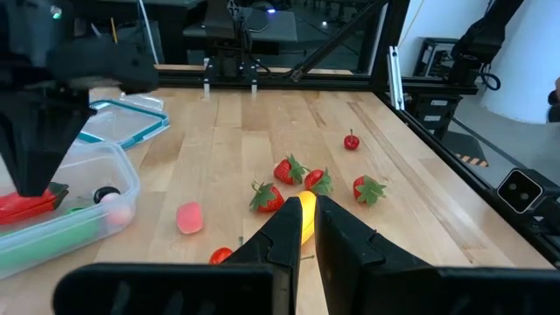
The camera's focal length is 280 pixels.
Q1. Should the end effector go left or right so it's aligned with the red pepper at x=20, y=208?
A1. left

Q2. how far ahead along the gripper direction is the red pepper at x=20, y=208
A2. 15.3 cm

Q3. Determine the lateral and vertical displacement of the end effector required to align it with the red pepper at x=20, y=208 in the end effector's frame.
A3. left 27.6 cm; down 8.7 cm

